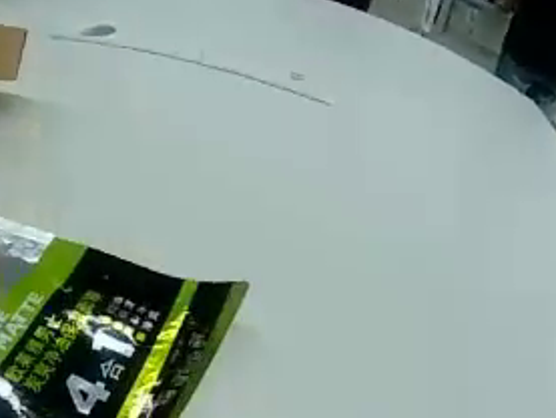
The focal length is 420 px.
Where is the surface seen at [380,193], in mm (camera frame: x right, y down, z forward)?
(69, -12, 278)

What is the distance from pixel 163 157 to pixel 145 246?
7.4 centimetres

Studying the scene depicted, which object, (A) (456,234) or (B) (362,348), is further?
(A) (456,234)

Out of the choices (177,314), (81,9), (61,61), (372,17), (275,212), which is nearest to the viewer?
(177,314)

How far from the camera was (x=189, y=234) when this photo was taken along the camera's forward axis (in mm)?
201

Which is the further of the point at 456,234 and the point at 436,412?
the point at 456,234

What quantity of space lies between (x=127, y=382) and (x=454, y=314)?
174mm

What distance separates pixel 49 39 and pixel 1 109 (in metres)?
0.17

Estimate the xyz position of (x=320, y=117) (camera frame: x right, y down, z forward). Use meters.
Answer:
(0.037, -0.074, 0.342)

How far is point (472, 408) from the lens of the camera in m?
0.17

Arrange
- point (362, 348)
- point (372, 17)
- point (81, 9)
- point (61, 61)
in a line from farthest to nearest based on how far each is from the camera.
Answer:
point (372, 17) → point (81, 9) → point (61, 61) → point (362, 348)

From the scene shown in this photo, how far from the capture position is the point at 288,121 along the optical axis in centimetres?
32.0

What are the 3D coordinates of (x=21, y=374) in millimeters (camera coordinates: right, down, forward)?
(-88, 57, 120)

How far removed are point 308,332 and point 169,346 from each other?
0.06 meters

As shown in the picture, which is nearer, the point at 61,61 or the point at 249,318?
the point at 249,318

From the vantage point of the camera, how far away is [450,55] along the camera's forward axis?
0.81 m

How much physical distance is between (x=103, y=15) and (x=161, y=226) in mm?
392

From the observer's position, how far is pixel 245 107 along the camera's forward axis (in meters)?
0.32

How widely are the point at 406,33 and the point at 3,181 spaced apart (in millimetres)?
839

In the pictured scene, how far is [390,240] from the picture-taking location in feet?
0.80

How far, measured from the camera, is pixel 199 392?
0.462 feet

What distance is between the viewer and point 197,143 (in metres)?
0.26

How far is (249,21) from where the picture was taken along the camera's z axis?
0.54 meters
